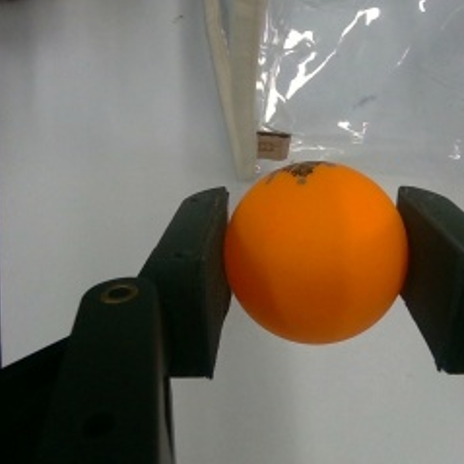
(1) Planning a pinch grasp: is the orange ball at (315, 255) narrower than the 6 cm finger gap?
a: No
b: Yes
Solution: b
(2) Could you estimate how far the orange ball at (315, 255) is from the camera?
a: 12.5 cm
b: 25.7 cm
c: 8.7 cm
d: 17.9 cm
Solution: c
